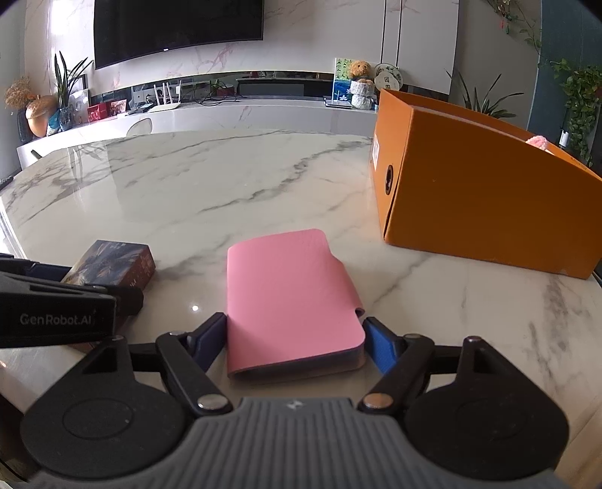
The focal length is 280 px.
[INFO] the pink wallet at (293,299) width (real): 6.8 cm.
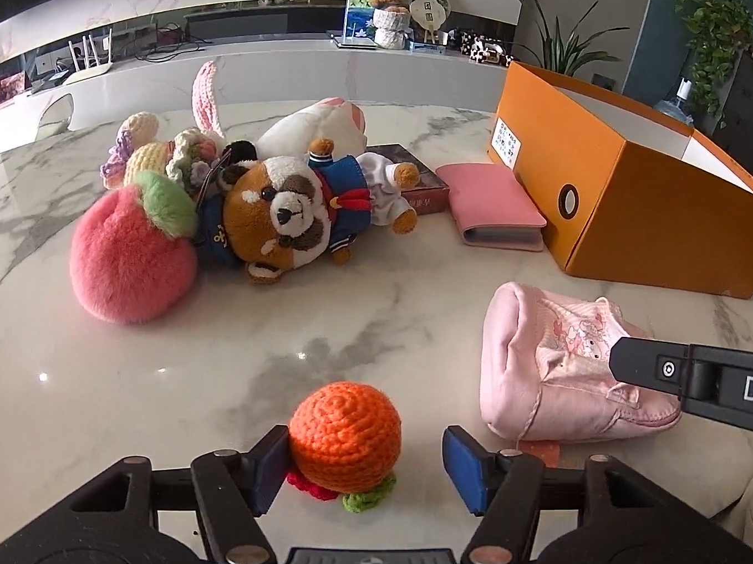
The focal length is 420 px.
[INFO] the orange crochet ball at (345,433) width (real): 3.8 cm.
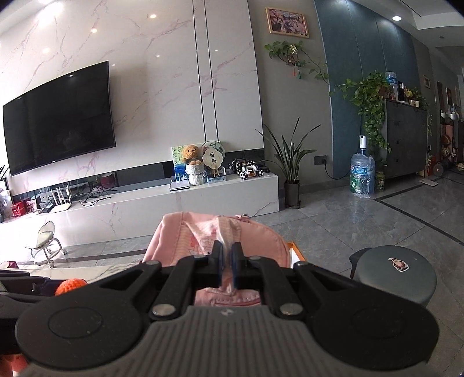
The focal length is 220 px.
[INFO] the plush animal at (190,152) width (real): 13.3 cm.
